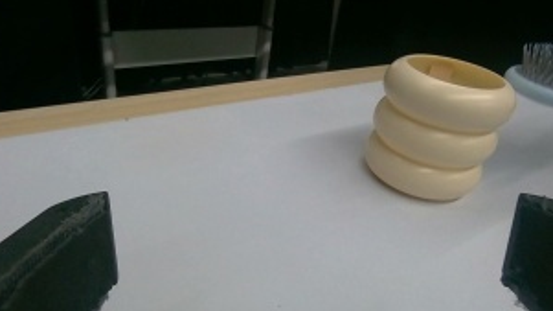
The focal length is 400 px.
Camera-to-cream holder at (x=445, y=105) range?
Answer:
0.289 meters
Exceeds 0.08 meters in width: the cream holder at (x=445, y=105)?
Answer:
Yes
